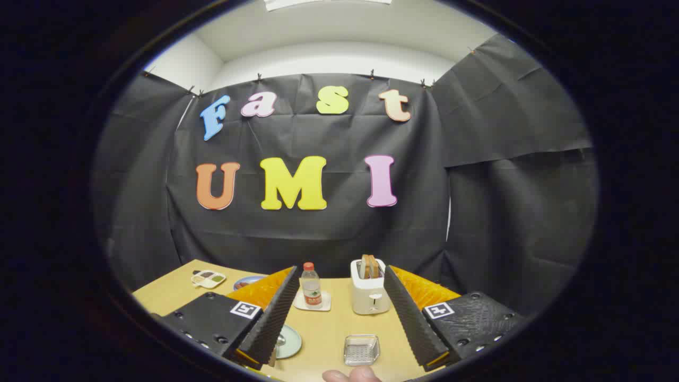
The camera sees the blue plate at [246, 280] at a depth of 56.6 centimetres.
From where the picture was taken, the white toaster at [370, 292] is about 39.7 centimetres away.
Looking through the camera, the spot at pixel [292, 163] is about 83.6 centimetres away.
